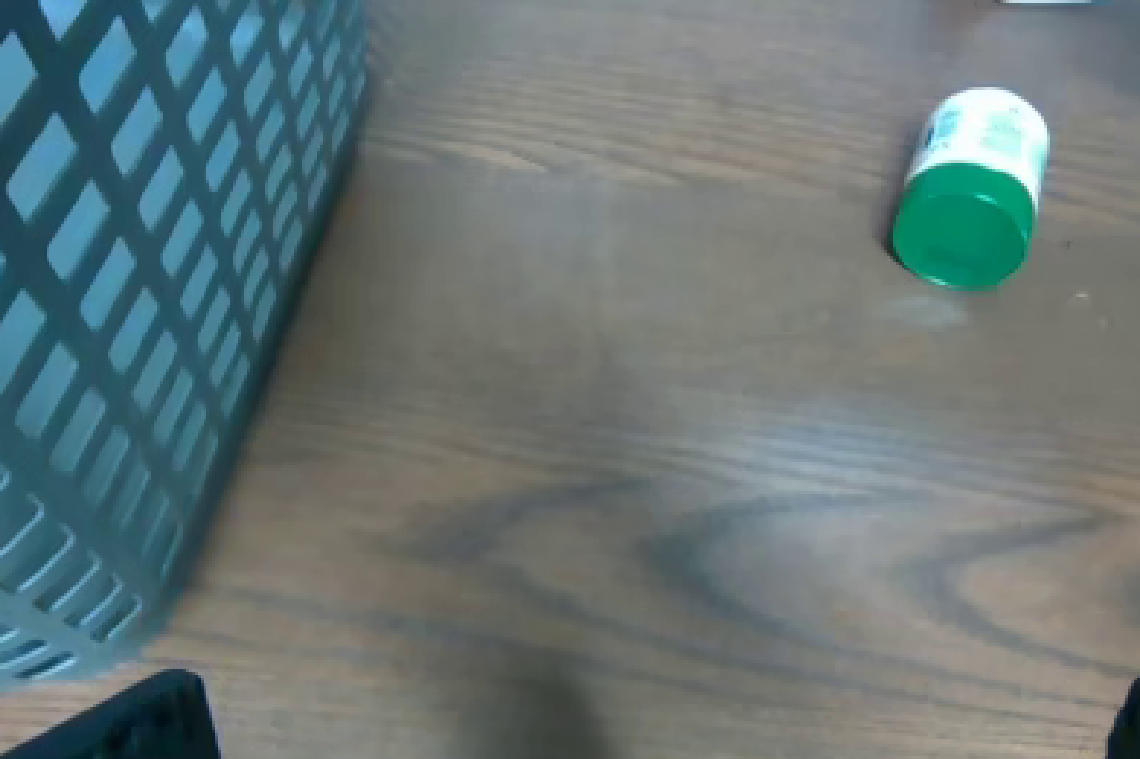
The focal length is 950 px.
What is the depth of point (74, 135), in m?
0.226
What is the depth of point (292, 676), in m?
0.367
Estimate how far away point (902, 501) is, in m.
0.431
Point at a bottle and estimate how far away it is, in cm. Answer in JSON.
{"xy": [975, 175], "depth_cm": 45.0}
